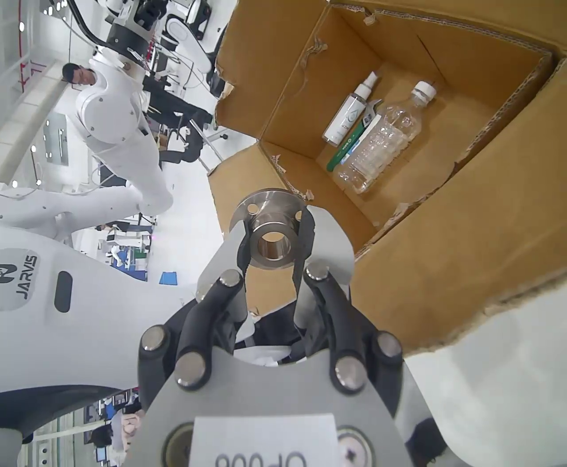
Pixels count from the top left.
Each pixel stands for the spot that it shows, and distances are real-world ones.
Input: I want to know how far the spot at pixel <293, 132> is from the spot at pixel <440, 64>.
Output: 9.7 inches
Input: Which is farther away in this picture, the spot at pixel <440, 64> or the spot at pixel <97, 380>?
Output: the spot at pixel <97, 380>
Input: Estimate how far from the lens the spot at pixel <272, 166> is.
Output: 13.9 inches
